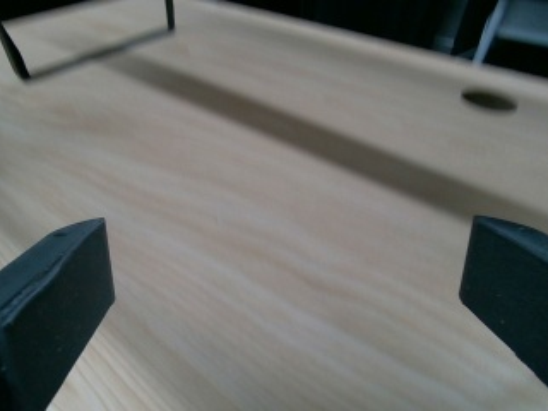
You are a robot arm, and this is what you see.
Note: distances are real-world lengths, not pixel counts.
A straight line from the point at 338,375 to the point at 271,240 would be 7.6 cm long.
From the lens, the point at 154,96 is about 30.2 cm away.
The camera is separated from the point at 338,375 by 14.9 cm.
